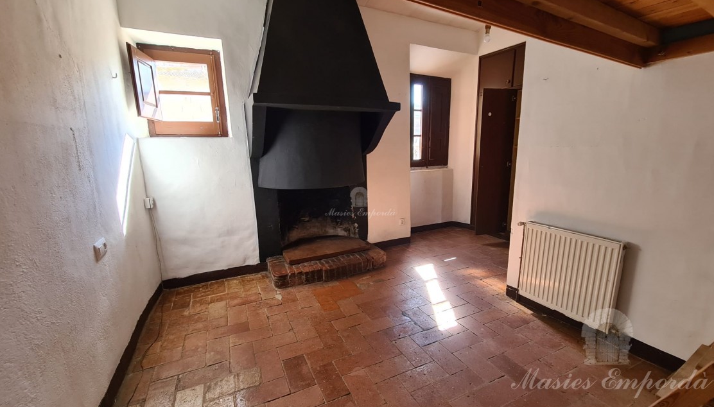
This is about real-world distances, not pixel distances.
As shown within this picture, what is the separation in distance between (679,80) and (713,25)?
0.26 m

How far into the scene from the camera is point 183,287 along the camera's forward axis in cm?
281

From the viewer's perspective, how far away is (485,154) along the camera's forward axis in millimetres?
3513

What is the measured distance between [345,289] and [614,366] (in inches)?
79.0

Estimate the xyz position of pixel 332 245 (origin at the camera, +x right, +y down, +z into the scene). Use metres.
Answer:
(-0.28, 0.49, 3.23)

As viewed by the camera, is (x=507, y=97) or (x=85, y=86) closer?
(x=85, y=86)

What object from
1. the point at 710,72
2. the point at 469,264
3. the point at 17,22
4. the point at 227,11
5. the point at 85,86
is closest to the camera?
the point at 17,22

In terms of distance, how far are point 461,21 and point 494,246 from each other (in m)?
3.02

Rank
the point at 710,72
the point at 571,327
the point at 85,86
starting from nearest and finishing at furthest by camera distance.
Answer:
the point at 710,72, the point at 85,86, the point at 571,327

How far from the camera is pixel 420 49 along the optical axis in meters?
3.60

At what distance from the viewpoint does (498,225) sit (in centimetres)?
378

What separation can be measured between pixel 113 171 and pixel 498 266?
11.9 feet

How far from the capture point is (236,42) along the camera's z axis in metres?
2.67

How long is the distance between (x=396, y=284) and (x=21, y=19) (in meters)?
2.90

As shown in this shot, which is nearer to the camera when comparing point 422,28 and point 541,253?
point 541,253

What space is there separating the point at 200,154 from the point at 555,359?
330cm

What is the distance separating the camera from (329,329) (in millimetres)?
2127

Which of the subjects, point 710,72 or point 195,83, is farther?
point 195,83

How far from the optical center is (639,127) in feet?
5.45

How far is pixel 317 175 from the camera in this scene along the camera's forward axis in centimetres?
254

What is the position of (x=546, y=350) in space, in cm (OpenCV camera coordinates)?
(128, 99, 183)

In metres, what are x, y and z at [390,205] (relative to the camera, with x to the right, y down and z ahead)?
(0.46, 0.03, 3.71)

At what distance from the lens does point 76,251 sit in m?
1.37
